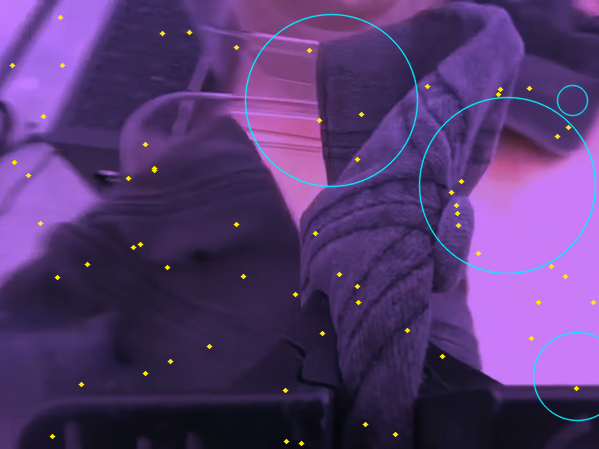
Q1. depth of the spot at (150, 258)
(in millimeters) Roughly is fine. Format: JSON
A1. {"estimate_mm": 224}

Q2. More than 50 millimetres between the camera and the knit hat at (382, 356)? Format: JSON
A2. {"estimate": true}

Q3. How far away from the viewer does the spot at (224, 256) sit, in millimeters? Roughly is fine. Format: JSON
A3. {"estimate_mm": 221}

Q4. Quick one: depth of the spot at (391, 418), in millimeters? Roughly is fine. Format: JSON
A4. {"estimate_mm": 62}

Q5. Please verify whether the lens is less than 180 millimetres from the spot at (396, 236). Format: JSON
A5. {"estimate": true}

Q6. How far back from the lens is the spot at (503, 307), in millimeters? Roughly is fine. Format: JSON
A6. {"estimate_mm": 278}

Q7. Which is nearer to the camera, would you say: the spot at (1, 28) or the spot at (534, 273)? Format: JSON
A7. {"estimate": "spot at (534, 273)"}

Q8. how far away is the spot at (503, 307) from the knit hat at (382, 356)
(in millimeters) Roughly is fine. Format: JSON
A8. {"estimate_mm": 246}

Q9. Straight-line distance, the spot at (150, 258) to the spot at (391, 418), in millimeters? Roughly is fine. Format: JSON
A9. {"estimate_mm": 189}

